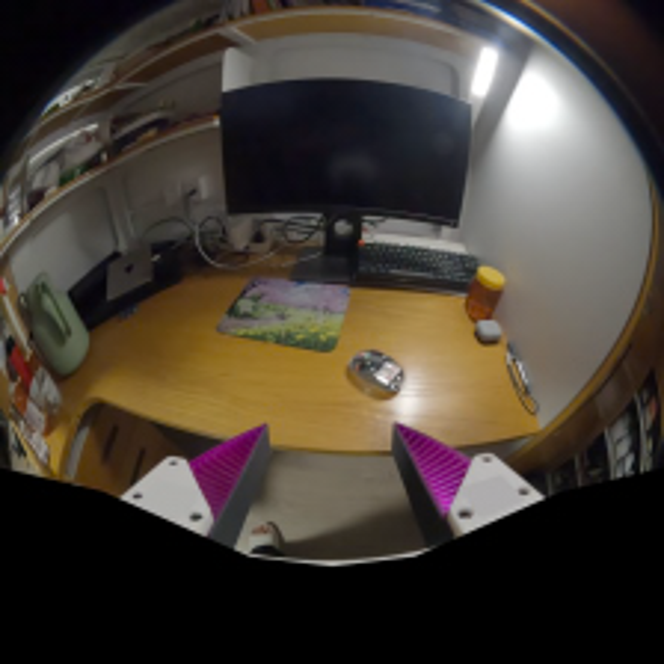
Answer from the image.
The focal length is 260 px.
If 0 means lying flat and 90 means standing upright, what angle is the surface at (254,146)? 88°.
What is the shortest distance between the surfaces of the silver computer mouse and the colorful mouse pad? 2 in.
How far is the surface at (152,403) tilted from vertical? 90°.
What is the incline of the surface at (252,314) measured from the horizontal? 2°.
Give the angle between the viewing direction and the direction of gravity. 45°.
